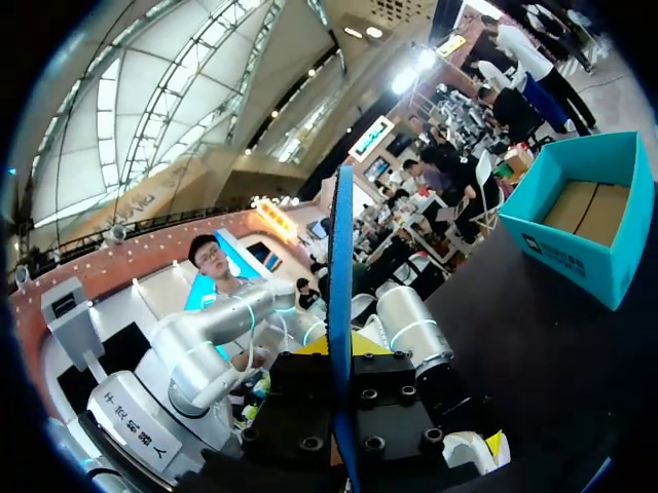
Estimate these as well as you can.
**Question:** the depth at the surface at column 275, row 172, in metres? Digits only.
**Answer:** 6.38

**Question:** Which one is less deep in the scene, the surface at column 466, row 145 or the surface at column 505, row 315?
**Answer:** surface at column 505, row 315

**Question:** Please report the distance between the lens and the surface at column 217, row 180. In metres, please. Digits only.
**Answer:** 4.97

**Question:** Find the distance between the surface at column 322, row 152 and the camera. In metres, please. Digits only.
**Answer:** 6.76

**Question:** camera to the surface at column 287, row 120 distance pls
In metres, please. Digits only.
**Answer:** 5.33

